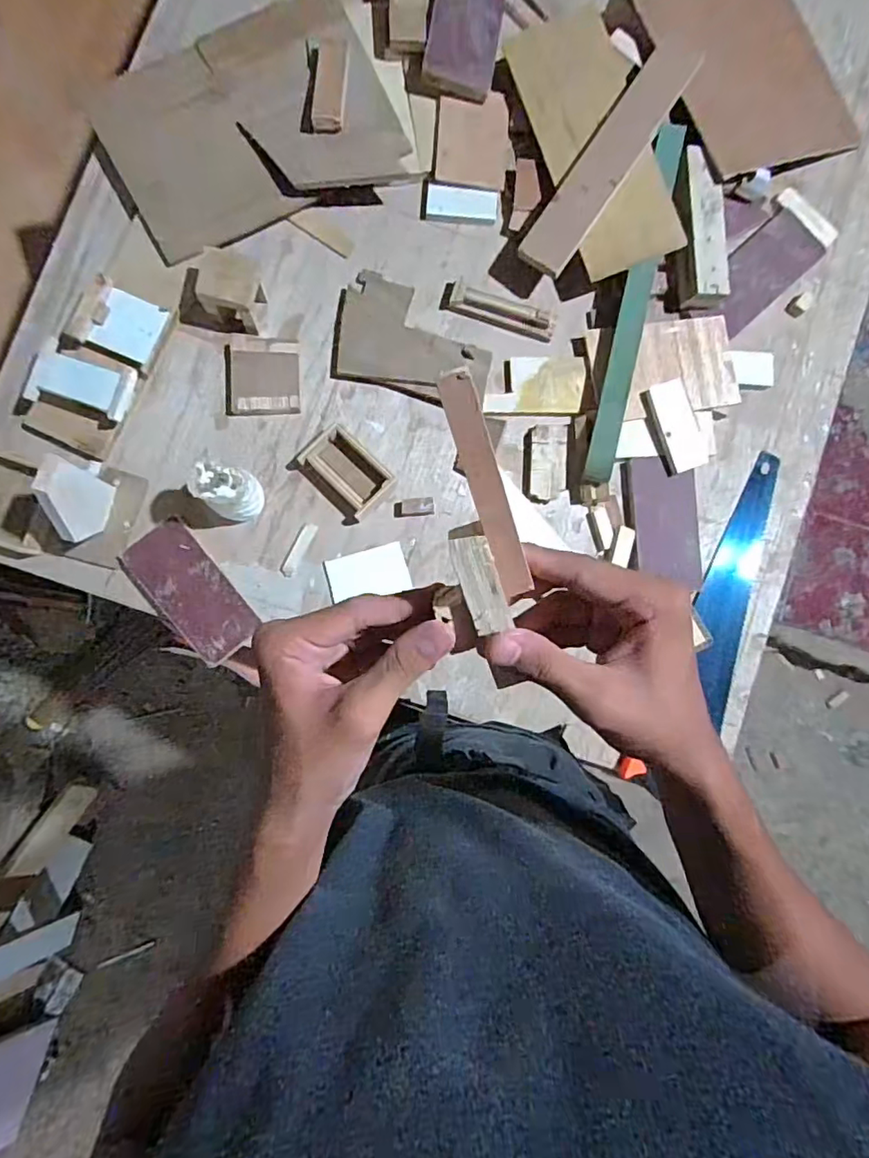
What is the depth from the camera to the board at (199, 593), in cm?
72.7
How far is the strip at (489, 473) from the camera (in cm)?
24.6
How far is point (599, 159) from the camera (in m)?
0.730
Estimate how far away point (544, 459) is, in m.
0.766
